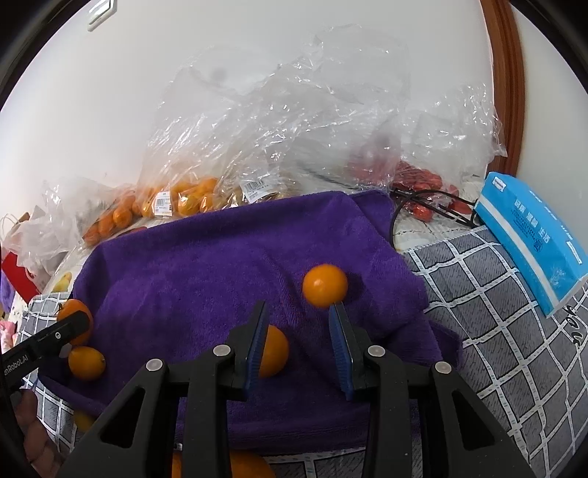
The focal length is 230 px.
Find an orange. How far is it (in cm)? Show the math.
Location: (325, 281)
Edges: (303, 295), (345, 275)
Size in pixels = sqrt((345 - 303)^2 + (295 - 275)^2) = 47 px
True size: about 3.2 cm
Distance from the camera = focal length * true size / size in pixels = 230 * 3.2 / 47 = 15.7 cm
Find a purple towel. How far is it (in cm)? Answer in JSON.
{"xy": [166, 291], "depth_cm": 19.2}
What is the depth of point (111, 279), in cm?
20.9
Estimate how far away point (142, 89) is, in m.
0.253
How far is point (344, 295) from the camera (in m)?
0.150
